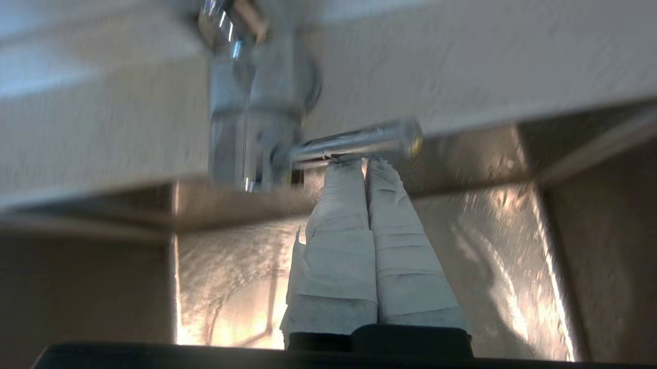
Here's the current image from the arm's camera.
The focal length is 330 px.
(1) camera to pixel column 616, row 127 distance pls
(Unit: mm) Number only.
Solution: 253
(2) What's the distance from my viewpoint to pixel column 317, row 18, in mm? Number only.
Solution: 231
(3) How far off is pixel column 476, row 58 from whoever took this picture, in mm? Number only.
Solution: 214
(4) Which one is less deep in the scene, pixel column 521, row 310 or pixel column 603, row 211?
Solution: pixel column 603, row 211
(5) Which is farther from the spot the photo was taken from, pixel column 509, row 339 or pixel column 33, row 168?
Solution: pixel column 509, row 339
